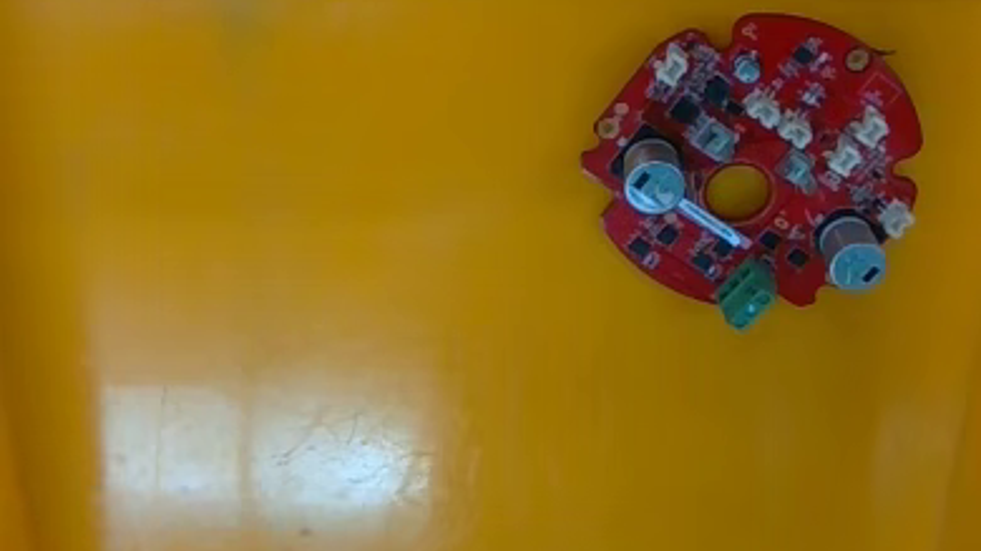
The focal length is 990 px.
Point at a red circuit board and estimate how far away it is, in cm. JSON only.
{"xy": [831, 81], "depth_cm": 26.6}
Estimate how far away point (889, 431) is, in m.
0.323
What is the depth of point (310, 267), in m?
0.286
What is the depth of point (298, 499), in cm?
31.3
